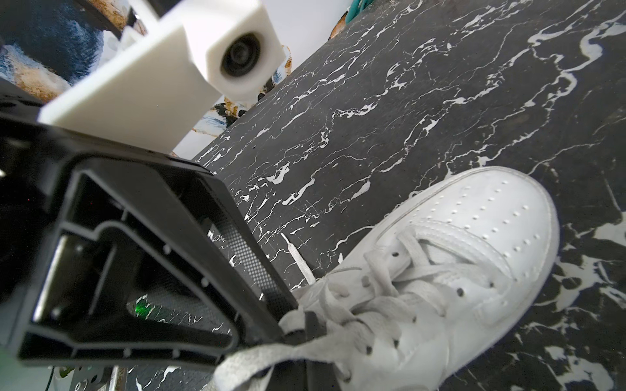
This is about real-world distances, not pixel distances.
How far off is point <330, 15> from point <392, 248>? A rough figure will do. Approximately 58 centimeters.
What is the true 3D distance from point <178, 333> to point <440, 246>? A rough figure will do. Estimated: 13 centimeters.
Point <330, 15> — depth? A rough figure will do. 52 centimeters or so.
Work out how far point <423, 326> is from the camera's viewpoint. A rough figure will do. 10 centimeters from the camera.
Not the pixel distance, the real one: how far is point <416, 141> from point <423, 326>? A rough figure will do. It comes to 20 centimeters.
